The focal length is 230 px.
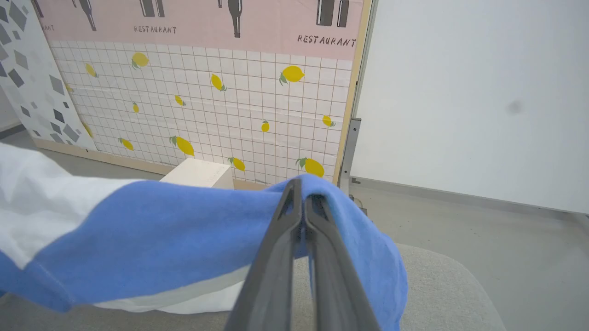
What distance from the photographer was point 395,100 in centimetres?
87.7

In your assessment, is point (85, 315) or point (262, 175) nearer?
point (85, 315)

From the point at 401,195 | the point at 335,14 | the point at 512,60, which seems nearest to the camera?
the point at 335,14

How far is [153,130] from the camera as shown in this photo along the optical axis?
1.00m

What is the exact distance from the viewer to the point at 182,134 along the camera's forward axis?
3.190ft

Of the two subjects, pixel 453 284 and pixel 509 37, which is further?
pixel 509 37

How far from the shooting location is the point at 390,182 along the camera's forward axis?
1.07 metres

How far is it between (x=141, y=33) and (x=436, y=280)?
3.565 ft

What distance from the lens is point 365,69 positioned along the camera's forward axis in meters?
0.84

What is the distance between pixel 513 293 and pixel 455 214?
34.5 centimetres

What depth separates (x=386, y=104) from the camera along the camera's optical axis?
2.926 feet

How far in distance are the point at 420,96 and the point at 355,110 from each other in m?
0.24

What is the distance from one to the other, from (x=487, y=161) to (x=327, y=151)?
0.68 m

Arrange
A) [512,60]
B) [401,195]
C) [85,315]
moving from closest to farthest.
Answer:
[85,315] → [512,60] → [401,195]

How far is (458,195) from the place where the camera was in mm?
1024

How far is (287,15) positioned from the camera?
649 millimetres

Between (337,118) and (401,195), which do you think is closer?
(337,118)

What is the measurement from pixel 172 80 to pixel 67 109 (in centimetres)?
67.5

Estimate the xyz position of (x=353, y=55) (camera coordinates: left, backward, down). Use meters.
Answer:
(-0.175, -0.664, -0.320)

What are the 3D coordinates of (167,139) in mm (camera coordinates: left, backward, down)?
(570, -1013, -110)

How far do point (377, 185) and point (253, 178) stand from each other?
59.1cm

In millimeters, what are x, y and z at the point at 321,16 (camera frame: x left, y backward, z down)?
(-78, -630, -417)

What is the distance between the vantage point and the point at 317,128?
0.81 meters
